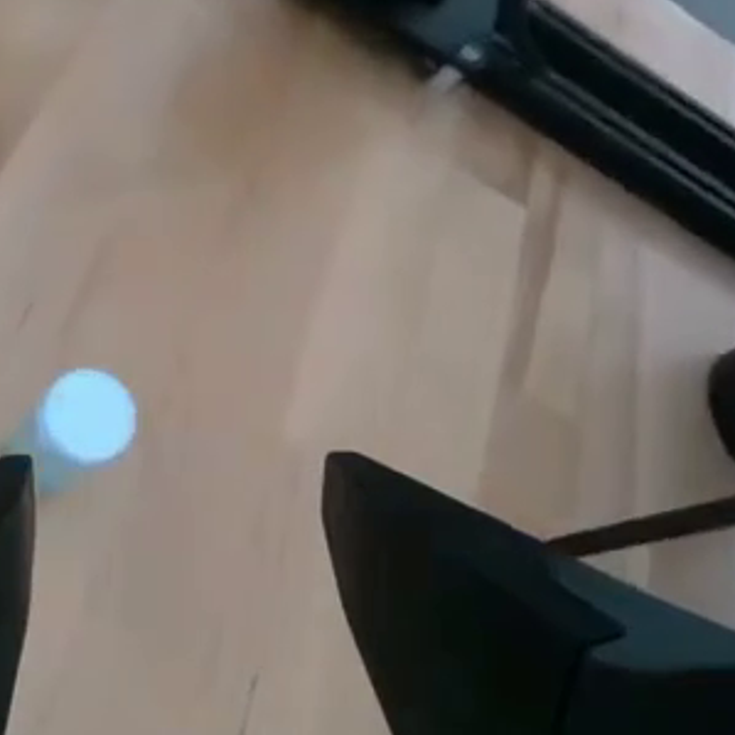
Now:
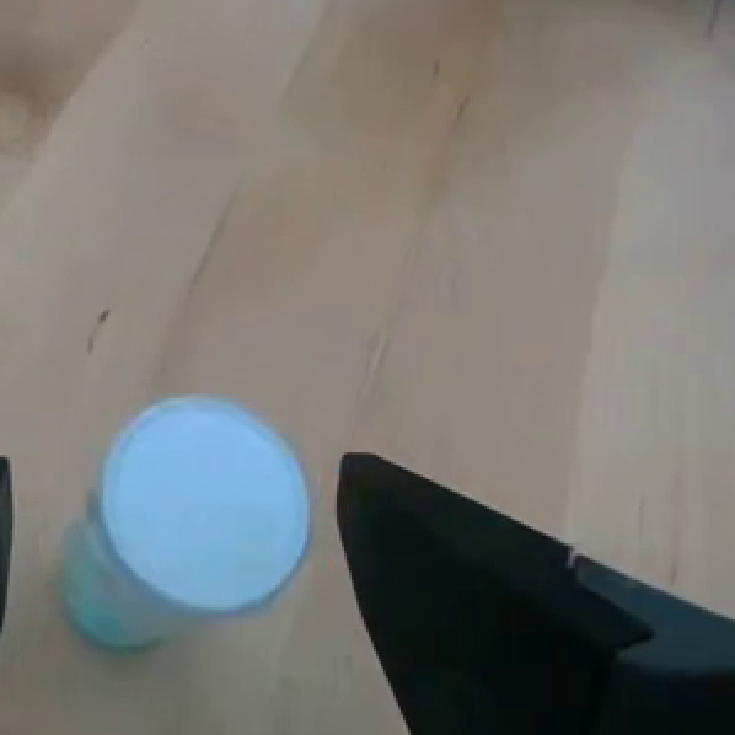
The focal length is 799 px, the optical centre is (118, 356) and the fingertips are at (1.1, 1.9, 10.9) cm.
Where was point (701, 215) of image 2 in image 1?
[389, 250]
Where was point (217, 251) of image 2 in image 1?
[99, 265]
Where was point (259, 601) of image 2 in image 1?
[119, 458]
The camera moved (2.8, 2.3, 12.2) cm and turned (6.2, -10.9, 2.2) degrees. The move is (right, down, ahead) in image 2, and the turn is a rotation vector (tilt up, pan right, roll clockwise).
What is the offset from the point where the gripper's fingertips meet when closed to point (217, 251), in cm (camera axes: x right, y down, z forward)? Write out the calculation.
Match in image 1: (99, 265)
Lens distortion: small
With the camera's turn undone = (99, 265) rotated by (-6.2, 10.9, -2.2) degrees = (250, 349)
Parallax in y = 349 - 251 = 98 px
Pixels from centre = 349 - 356 = -7 px
Depth = (focal length * move down - pixels from centre * move ahead) / parallax = (799 * 2.3 - (-7) * 12.2) / 98 = (1837.7 - (-85.4)) / 98 = 1923.1 / 98 = 19.6 cm
Right of the camera = (x - centre x) * depth / focal length = (217 - 118) * 19.6 / 799 = 2.4 cm
Down from the camera = (y - centre y) * depth / focal length = (251 - 356) * 19.6 / 799 = -2.6 cm
Offset = (right, down, depth) - fingertips = (2.4, -2.6, 19.6) - (1.1, 1.9, 10.9) = (1.3, -4.5, 8.7) cm
Would the fingertips close on that exact spot? no
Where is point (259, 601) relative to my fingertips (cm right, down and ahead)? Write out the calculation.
Match in image 1: (119, 458)
Lens distortion: too large to triangulate
Estimated depth: about 9.6 cm
Right of the camera = (x - centre x) * depth / focal length = (259 - 118) * 9.6 / 799 = 1.7 cm
Down from the camera = (y - centre y) * depth / focal length = (601 - 356) * 9.6 / 799 = 2.9 cm
Offset = (right, down, depth) - fingertips = (1.7, 2.9, 9.6) - (1.1, 1.9, 10.9) = (0.6, 1.0, -1.3) cm
Would the fingertips close on that exact spot? yes
